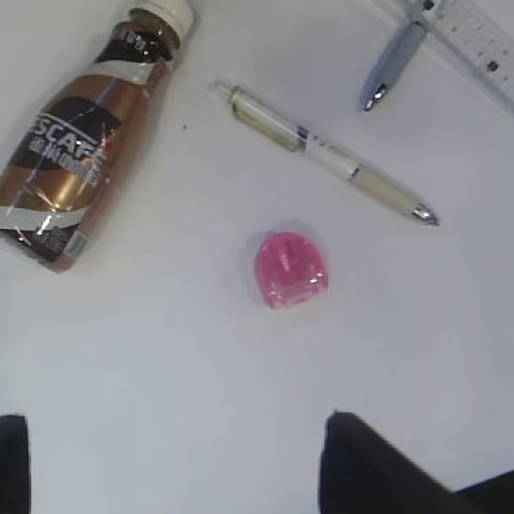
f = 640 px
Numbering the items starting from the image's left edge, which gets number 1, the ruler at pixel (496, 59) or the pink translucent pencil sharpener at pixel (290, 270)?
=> the pink translucent pencil sharpener
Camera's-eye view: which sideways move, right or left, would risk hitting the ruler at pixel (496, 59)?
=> right
